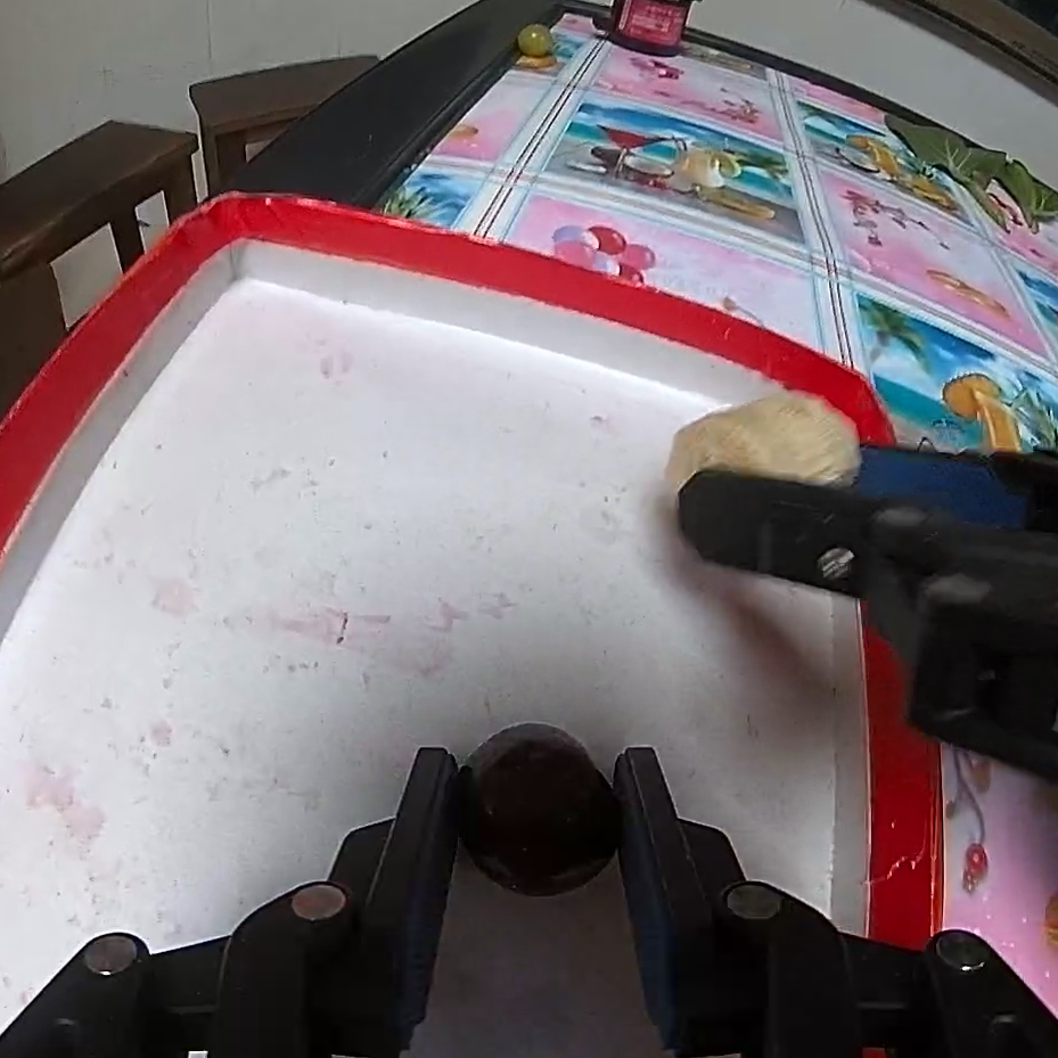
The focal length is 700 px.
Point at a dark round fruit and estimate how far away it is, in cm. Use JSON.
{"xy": [540, 815], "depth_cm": 10.7}
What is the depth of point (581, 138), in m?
0.30
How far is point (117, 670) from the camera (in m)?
0.13
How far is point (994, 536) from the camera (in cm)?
7.6
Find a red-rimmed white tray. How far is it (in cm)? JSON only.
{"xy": [325, 507], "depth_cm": 15.7}
